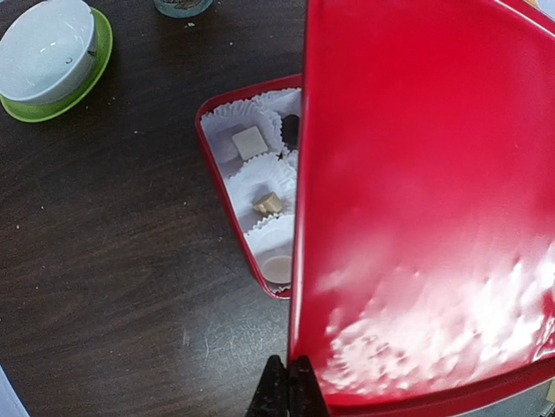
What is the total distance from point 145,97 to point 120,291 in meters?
0.200

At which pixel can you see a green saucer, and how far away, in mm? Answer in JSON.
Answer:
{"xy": [103, 54], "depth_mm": 233}

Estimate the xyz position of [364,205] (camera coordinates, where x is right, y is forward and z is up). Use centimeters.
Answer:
(2.9, 10.5, 0.4)

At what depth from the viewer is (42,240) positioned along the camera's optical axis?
0.759ft

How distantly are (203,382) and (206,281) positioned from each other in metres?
0.116

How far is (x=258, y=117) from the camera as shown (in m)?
0.272

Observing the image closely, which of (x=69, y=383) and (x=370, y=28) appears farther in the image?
(x=69, y=383)

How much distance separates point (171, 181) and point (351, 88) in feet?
0.715

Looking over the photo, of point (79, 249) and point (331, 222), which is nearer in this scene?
point (331, 222)

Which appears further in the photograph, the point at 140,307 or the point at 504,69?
the point at 140,307

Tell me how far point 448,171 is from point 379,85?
0.150 feet

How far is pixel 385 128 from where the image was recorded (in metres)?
0.104

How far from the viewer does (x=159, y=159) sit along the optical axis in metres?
0.268

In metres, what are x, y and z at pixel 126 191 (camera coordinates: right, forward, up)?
(-0.157, 0.259, 0.025)

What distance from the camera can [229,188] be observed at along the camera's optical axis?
0.843ft

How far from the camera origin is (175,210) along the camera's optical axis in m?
0.272

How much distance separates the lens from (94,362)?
0.243 meters

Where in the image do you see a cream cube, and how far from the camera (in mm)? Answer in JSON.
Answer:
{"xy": [249, 141], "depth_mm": 272}

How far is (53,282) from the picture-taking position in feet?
0.768
